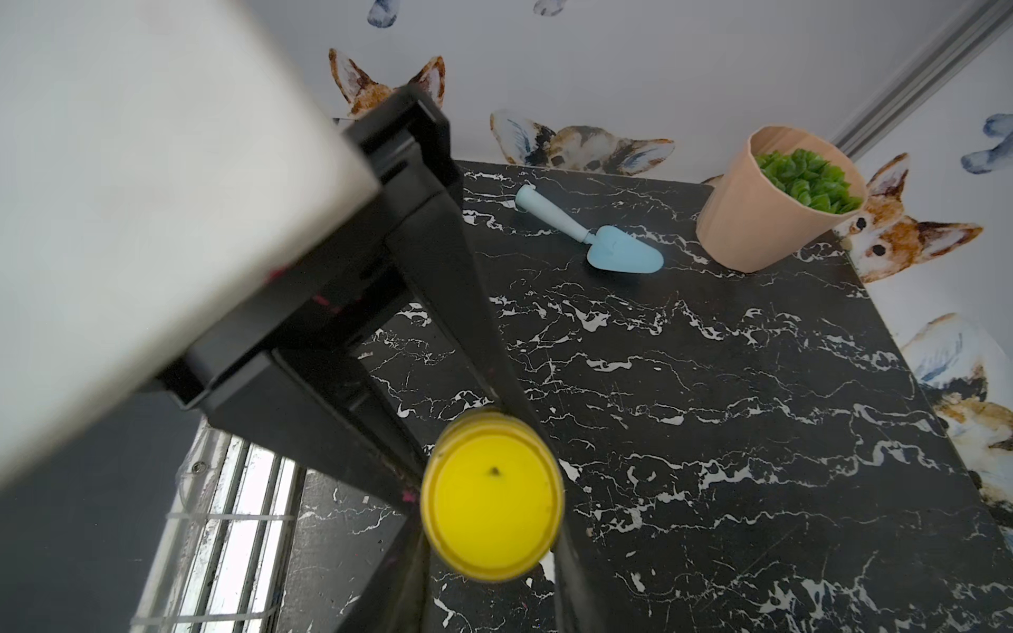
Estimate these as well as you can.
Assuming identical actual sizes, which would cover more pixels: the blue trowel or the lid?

the lid

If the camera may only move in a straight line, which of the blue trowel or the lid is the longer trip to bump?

the blue trowel

